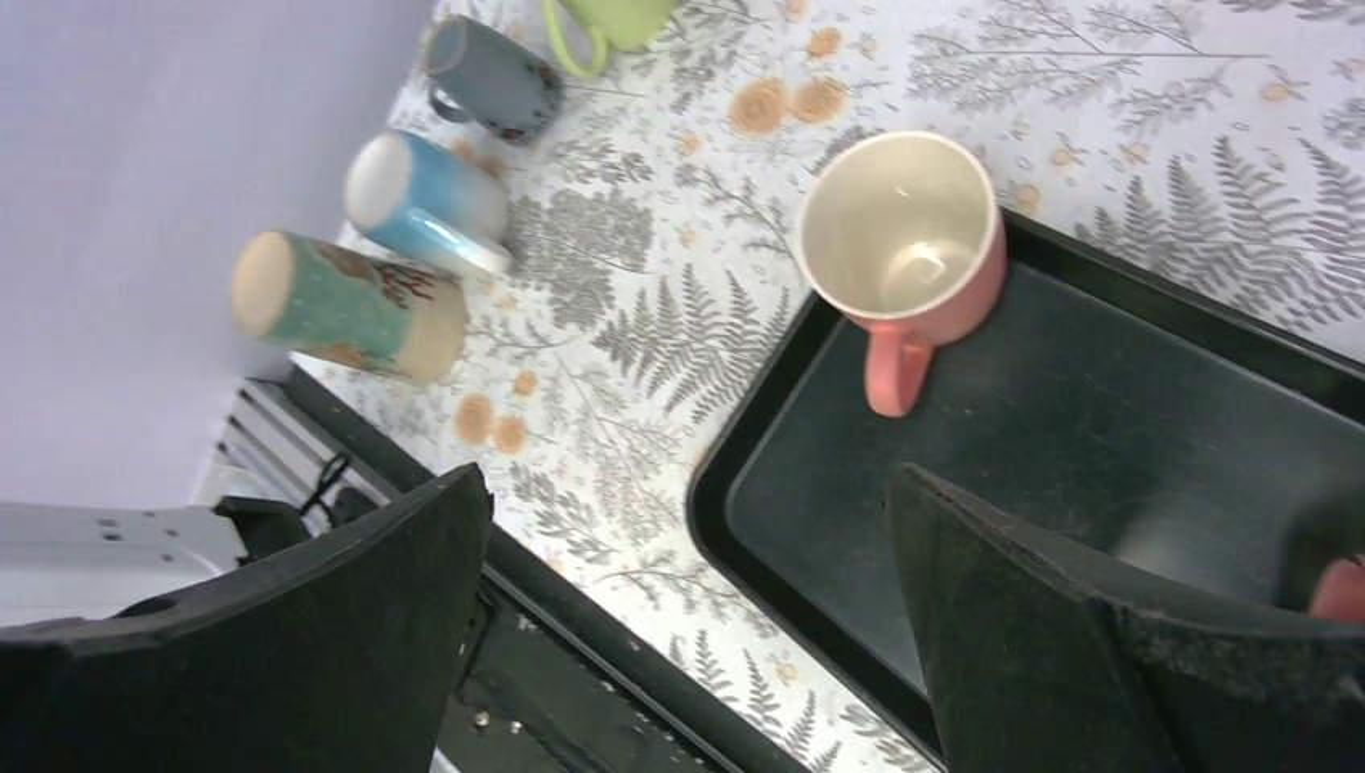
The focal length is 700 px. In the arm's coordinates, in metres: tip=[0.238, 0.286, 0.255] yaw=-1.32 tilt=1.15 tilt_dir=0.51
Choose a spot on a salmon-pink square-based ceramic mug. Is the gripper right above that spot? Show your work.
Salmon-pink square-based ceramic mug: at (897, 224)
Where the gripper would land: (928, 512)
Gap right in the image ≈ 0.003 m
Gap up in the image ≈ 0.143 m
Image right, in the arm's axes = (cos(yaw), sin(yaw)) = (cos(-1.32), sin(-1.32)) = (0.248, -0.969)
Image up, in the arm's axes = (-sin(yaw), cos(yaw)) = (0.969, 0.248)
Move = gap right * image right + gap up * image up = 0.003 * (0.248, -0.969) + 0.143 * (0.969, 0.248) = (0.139, 0.033) m
Goal = tip + move = (0.238, 0.286) + (0.139, 0.033) = (0.377, 0.319) m
Length of the move = sqrt(0.139^2 + 0.033^2) = 0.143 m
Lined up (within 0.02 m)? 0.143 >= 0.02, so no
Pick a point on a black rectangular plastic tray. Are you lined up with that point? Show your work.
Black rectangular plastic tray: at (1130, 414)
Where the gripper would land: (928, 512)
Gap right in the image ≈ 0.096 m
Gap up in the image ≈ 0.043 m
Image right, in the arm's axes = (cos(yaw), sin(yaw)) = (cos(-1.32), sin(-1.32)) = (0.248, -0.969)
Image up, in the arm's axes = (-sin(yaw), cos(yaw)) = (0.969, 0.248)
Move = gap right * image right + gap up * image up = 0.096 * (0.248, -0.969) + 0.043 * (0.969, 0.248) = (0.065, -0.082) m
Goal = tip + move = (0.238, 0.286) + (0.065, -0.082) = (0.303, 0.204) m
Length of the move = sqrt(0.065^2 + (-0.082)^2) = 0.105 m
Lined up (within 0.02 m)? 0.105 >= 0.02, so no
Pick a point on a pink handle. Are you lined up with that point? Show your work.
Pink handle: at (897, 355)
Where the gripper would land: (928, 512)
Gap right in the image ≈ 0.010 m (as if seen from straight overhead; perspective puts the point's pixel left of the landing spot)
Gap up in the image ≈ 0.063 m
Image right, in the arm's axes = (cos(yaw), sin(yaw)) = (cos(-1.32), sin(-1.32)) = (0.248, -0.969)
Image up, in the arm's axes = (-sin(yaw), cos(yaw)) = (0.969, 0.248)
Move = gap right * image right + gap up * image up = 0.010 * (0.248, -0.969) + 0.063 * (0.969, 0.248) = (0.064, 0.006) m
Goal = tip + move = (0.238, 0.286) + (0.064, 0.006) = (0.302, 0.292) m
Length of the move = sqrt(0.064^2 + 0.006^2) = 0.064 m
Lined up (within 0.02 m)? 0.064 >= 0.02, so no
